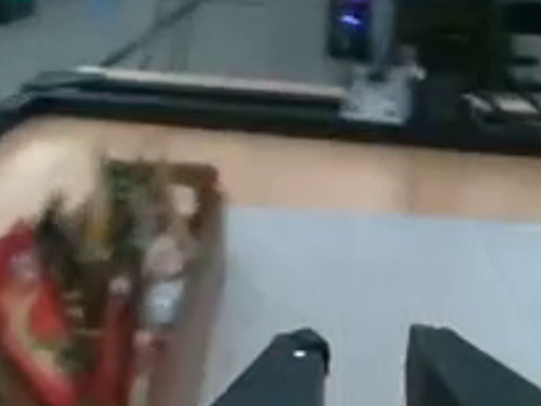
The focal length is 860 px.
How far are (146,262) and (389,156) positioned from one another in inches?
14.61

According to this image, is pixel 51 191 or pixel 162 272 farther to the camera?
pixel 51 191

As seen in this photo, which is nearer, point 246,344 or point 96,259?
point 96,259

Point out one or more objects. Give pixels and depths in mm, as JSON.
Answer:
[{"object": "tea", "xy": [59, 288], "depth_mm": 319}]

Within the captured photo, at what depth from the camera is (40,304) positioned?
30.2 centimetres

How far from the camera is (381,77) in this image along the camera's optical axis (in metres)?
0.829

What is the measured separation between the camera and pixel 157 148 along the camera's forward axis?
2.296ft

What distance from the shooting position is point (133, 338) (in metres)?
0.324

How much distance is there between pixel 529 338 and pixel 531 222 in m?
0.160

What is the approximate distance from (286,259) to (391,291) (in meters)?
0.071

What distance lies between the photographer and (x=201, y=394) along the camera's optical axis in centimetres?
39.3

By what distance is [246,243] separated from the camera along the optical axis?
0.541m

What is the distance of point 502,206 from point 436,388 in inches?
21.52

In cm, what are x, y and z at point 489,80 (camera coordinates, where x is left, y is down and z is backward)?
(-18.8, -10.5, -73.3)

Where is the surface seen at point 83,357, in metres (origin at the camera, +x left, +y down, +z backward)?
(0.066, 0.054, -0.301)

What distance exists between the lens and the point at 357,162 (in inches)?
27.00

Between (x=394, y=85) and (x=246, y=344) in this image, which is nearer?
(x=246, y=344)

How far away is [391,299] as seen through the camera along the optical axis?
0.481m
